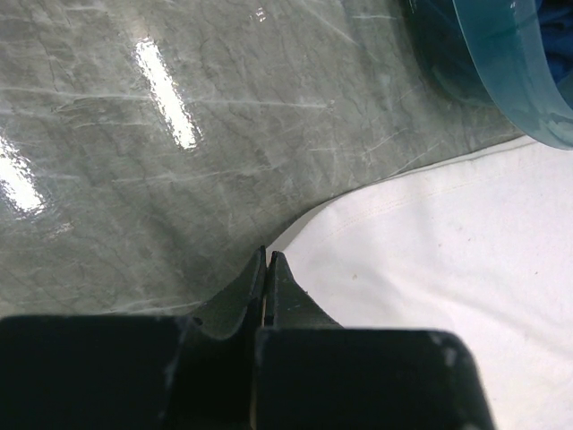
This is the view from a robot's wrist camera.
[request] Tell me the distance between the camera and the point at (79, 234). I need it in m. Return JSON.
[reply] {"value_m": 0.161}
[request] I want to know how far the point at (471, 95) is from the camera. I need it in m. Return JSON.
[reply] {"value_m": 0.207}
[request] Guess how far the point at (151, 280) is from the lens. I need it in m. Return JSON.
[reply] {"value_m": 0.179}
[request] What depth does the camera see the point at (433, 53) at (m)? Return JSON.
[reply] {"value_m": 0.208}
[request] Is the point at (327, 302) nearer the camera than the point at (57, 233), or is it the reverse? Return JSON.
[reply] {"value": "point at (57, 233)"}
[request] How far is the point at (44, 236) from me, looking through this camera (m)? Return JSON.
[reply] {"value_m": 0.156}
